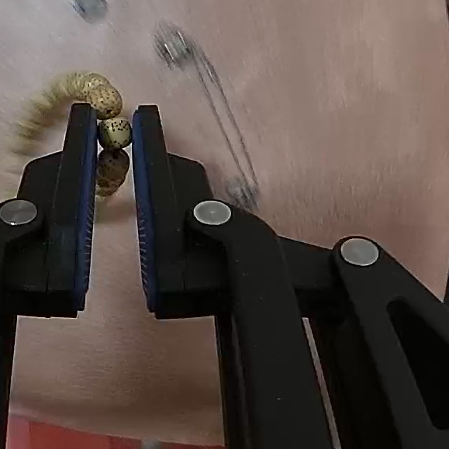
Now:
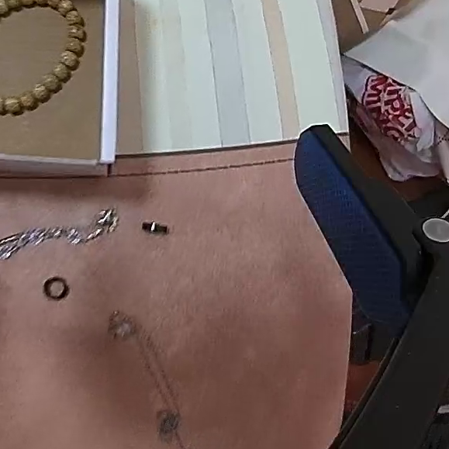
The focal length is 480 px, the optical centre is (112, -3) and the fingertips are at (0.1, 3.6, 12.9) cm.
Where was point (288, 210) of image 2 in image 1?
out of view
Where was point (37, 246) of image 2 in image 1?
out of view
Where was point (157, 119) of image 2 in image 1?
out of view
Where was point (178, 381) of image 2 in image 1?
[254, 127]
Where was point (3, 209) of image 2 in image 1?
out of view
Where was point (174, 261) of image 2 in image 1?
out of view
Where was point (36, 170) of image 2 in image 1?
out of view
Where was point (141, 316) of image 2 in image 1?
[199, 33]
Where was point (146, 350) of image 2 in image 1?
[209, 83]
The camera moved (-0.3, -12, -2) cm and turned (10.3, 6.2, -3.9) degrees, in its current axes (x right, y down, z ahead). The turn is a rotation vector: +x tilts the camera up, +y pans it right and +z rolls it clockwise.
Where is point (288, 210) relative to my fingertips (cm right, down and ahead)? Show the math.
Same point in image 1: out of view, so can't triangulate
Estimated depth ~ 24.5 cm
Right of the camera ~ 10.1 cm
Down from the camera ~ 12.4 cm
Offset = (right, down, depth) - fingertips = (10.1, 12.4, 24.5) - (0.1, 3.6, 12.9) = (10.0, 8.8, 11.6) cm
Is that point where the fingertips would close? no
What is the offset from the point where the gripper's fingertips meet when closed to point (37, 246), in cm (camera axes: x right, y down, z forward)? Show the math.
Same point in image 1: out of view, so can't triangulate
Estimated depth ~ 23.6 cm
Right of the camera ~ -4.1 cm
Down from the camera ~ 13.7 cm
Offset = (right, down, depth) - fingertips = (-4.1, 13.7, 23.6) - (0.1, 3.6, 12.9) = (-4.2, 10.1, 10.7) cm
Is that point where the fingertips would close? no
